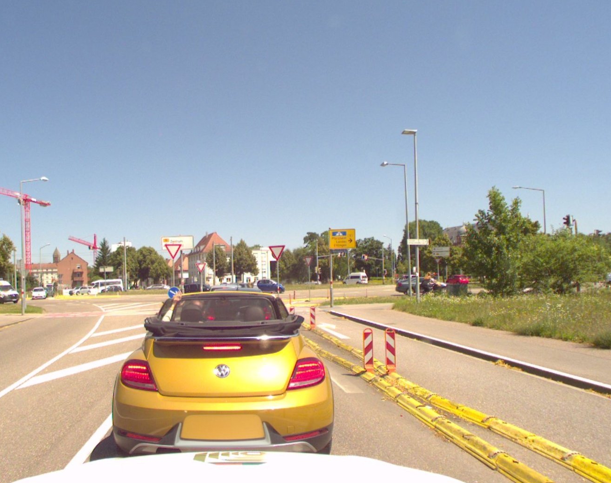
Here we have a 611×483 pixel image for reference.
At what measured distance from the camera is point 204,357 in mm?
3335

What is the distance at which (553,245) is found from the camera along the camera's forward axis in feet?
83.0

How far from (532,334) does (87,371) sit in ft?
32.9

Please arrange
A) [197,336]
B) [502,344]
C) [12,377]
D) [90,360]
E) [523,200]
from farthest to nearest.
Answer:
[523,200]
[502,344]
[90,360]
[12,377]
[197,336]

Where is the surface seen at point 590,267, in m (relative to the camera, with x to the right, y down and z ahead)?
(13.60, 1.41, 25.29)

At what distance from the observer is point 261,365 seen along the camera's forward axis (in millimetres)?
3372

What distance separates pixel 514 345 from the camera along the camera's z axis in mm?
10130

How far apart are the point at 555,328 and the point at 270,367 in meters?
9.80

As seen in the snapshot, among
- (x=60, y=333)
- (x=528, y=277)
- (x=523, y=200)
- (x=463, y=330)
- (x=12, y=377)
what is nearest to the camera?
(x=12, y=377)

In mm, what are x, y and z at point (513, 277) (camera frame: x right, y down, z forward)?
(10339, 1982, 25675)

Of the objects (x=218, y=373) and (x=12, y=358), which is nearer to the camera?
(x=218, y=373)

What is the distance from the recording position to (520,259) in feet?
87.8

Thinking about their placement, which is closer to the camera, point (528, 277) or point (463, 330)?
point (463, 330)

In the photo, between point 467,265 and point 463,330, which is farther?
point 467,265

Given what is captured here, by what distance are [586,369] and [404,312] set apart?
38.0 feet

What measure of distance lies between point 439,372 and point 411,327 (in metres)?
6.28

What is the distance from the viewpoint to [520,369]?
327 inches

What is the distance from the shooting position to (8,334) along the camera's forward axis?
14536mm

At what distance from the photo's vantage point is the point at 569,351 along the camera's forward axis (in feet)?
30.4

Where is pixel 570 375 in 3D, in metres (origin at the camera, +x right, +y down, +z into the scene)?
(3.77, 1.97, 7.32)

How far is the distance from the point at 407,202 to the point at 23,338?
27.6m

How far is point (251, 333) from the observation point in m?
3.66

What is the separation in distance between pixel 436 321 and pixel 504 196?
1202 cm
